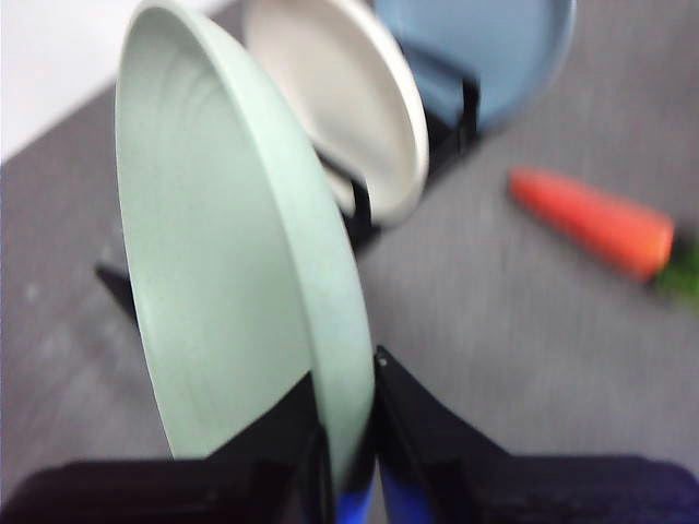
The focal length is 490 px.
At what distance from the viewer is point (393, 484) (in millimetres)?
102

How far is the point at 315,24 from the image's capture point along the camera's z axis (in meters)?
0.355

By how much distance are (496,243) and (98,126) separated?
48.8 centimetres

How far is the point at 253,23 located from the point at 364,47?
4.94 inches

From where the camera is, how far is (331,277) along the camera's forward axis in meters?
0.092

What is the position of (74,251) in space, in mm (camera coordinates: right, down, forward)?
(-292, -12, 515)

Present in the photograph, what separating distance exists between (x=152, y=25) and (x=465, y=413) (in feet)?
1.040

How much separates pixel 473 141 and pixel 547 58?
97mm

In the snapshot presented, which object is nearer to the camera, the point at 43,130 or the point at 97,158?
the point at 97,158

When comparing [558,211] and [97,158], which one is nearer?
[558,211]

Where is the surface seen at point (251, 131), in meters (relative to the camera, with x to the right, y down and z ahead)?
(-0.019, -0.024, 0.090)

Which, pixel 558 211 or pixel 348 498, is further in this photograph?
pixel 558 211

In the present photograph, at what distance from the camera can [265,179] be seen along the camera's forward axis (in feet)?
0.291

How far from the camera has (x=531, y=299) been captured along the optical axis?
1.311ft

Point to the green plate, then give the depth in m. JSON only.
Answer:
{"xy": [235, 273], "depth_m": 0.185}

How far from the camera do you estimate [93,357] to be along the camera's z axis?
45.4 cm

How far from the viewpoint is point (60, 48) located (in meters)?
0.571

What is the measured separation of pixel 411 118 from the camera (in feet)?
1.028
